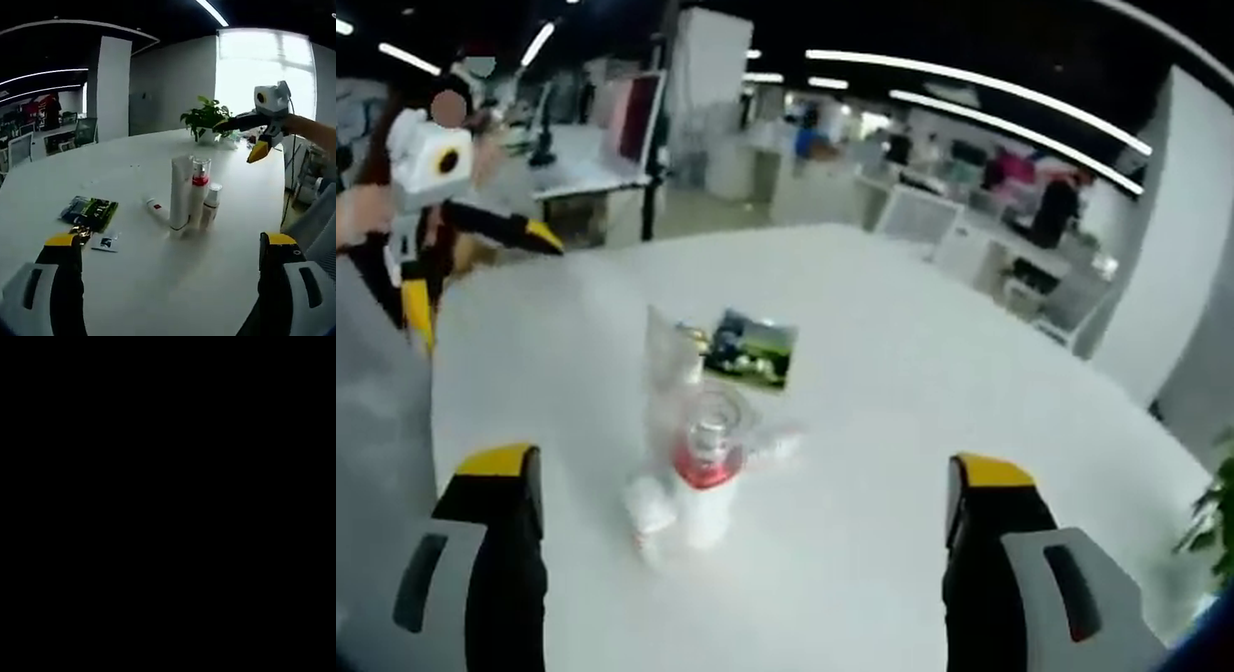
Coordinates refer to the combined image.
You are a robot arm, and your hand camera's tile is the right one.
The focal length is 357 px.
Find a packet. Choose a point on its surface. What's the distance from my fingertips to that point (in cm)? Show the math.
Where the fingertips would meet: pixel (773, 439), depth ≈ 12.8 cm
Packet: pixel (751, 348), depth ≈ 49.5 cm
Forward = object depth - fingertip depth = 49.5 - 12.8 = 36.7 cm
Right of the fingertips ≈ -0.2 cm
Down from the fingertips ≈ 2.1 cm
Total distance = √(forward² + right² + down²) = √(36.7² + (-0.2)² + 2.1²) = 36.8 cm
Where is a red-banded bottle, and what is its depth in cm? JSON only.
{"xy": [704, 485], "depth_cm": 18.7}
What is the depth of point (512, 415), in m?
0.312
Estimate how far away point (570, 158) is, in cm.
90.0
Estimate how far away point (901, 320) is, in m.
0.651
